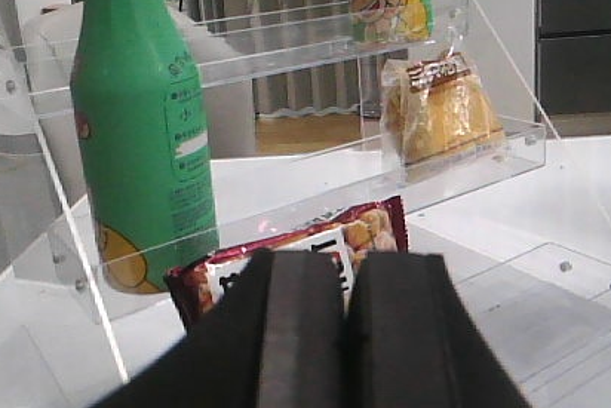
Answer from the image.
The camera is 0.279 m above the tabletop.
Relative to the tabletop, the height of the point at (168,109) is 0.198 m.
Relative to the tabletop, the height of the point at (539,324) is 0.000 m.
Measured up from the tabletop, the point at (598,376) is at 0.000 m.
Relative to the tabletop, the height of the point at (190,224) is 0.135 m.
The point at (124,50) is 0.229 m above the tabletop.
